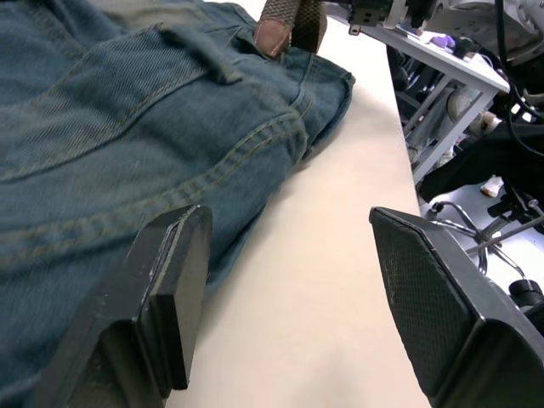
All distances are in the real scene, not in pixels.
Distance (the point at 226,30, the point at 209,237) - 28 cm
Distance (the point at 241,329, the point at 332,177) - 13 cm
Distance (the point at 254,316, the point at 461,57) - 133 cm
